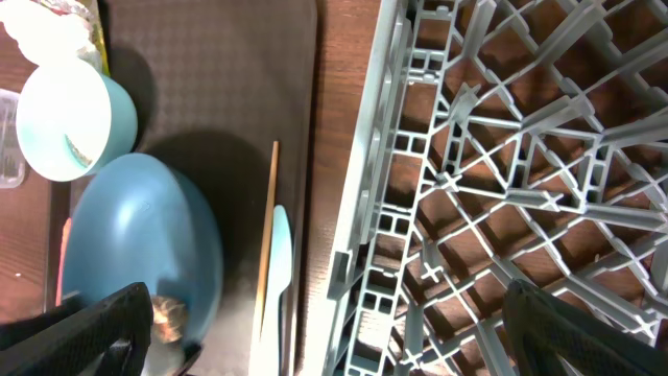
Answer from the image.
From the hand's current position, the blue plate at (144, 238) is to the left.
The camera sees the blue plate at a depth of 329 millimetres.
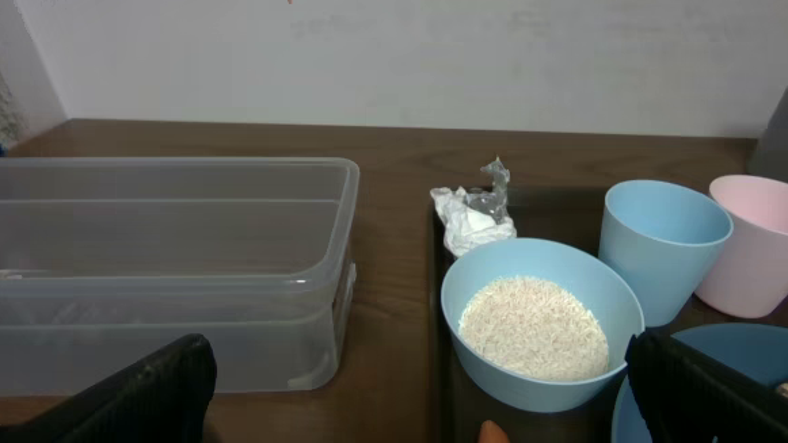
From the hand's current position, the blue plate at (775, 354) is to the right.
The camera sees the blue plate at a depth of 245 millimetres.
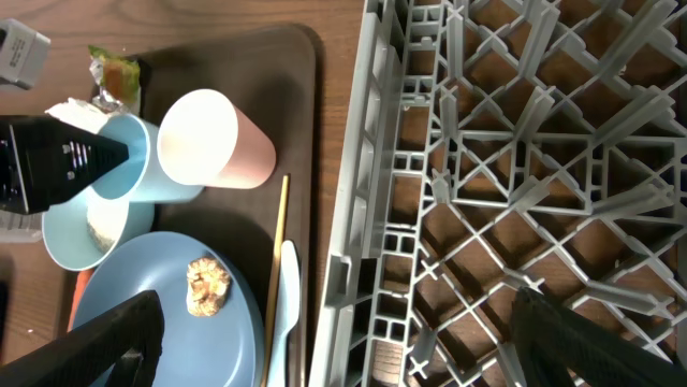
From the hand's current position, the pink cup is to the left.
The camera sees the blue plate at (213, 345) at a depth of 328 millimetres.
